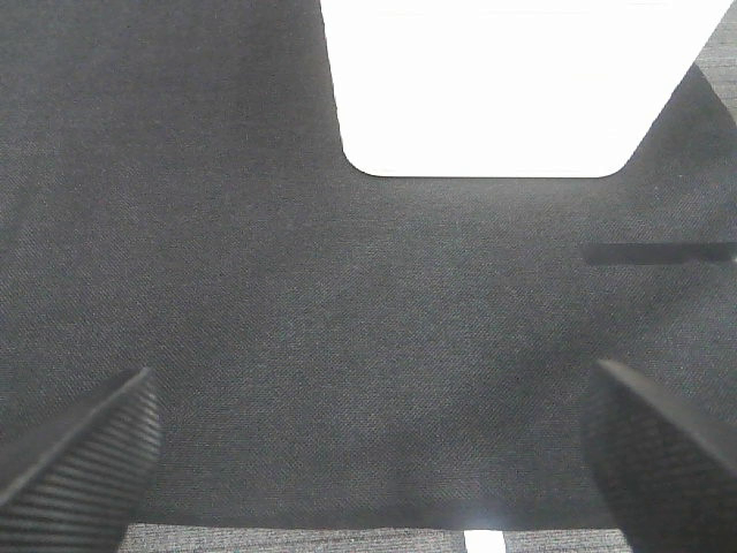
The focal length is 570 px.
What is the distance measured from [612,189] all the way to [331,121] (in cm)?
22.6

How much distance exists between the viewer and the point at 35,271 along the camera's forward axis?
0.39 meters

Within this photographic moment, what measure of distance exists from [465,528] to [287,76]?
1.274ft

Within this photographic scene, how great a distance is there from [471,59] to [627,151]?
0.15m

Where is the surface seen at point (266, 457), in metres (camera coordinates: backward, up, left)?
(-0.319, -0.111, 0.056)

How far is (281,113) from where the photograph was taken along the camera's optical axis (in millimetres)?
485

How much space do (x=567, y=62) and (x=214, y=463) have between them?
302 millimetres

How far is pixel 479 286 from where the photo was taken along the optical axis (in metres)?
0.38

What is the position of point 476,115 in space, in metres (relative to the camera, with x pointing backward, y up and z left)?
(-0.382, 0.093, -0.071)

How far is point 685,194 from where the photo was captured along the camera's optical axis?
42.7cm

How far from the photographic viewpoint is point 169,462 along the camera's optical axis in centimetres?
31.8

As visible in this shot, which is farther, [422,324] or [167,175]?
[167,175]

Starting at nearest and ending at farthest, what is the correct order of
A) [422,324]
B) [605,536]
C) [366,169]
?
[605,536]
[422,324]
[366,169]

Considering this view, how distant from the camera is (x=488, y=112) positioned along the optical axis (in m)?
0.38

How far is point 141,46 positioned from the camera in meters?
0.54

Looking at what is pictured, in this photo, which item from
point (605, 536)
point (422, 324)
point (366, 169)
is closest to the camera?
point (605, 536)

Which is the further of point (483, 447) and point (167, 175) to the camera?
point (167, 175)

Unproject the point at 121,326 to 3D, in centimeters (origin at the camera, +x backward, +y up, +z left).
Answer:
(-36.6, -4.4, 15.6)

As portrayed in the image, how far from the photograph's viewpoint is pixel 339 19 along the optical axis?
31.6 centimetres

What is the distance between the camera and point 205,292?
1.250ft

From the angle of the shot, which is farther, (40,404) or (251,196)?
(251,196)

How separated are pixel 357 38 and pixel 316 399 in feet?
0.68

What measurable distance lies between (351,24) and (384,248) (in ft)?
0.49
